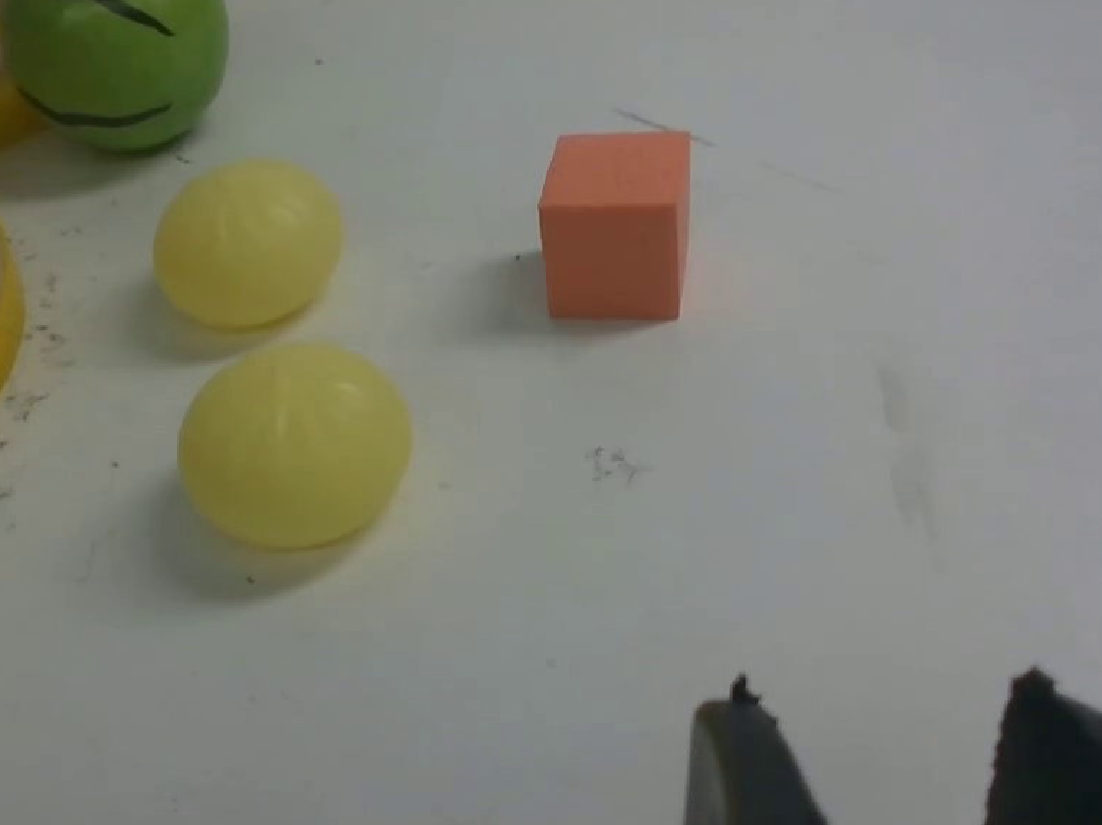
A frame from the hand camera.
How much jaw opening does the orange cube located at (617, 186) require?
approximately 35 millimetres
